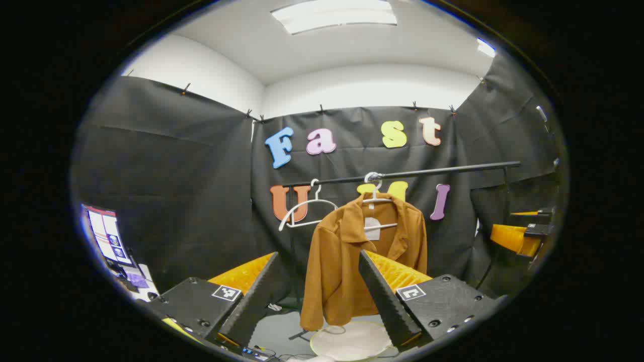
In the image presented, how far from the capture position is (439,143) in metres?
0.915

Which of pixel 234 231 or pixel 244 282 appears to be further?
pixel 234 231

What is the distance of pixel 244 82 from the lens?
55.28 inches

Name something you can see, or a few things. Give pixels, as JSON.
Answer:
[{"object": "hamper", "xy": [352, 342]}]

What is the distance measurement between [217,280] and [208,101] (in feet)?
4.057

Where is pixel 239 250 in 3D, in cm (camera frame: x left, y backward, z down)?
(58.3, -91.2, 50.7)

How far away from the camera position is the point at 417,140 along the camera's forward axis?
972 millimetres

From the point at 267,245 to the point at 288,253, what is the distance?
18.1 cm

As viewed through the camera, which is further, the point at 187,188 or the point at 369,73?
the point at 369,73

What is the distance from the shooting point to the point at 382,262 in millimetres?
124

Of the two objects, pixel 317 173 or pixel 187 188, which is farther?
pixel 317 173

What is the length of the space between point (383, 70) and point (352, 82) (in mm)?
484

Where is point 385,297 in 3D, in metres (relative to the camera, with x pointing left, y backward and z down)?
(-0.038, -0.075, 0.083)

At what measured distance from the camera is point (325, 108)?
113.2 cm

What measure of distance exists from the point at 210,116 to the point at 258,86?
126.0cm

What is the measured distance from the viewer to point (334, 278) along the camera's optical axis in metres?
0.428

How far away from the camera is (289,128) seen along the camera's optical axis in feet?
3.691

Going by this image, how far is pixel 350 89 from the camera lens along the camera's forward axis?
4.742 feet
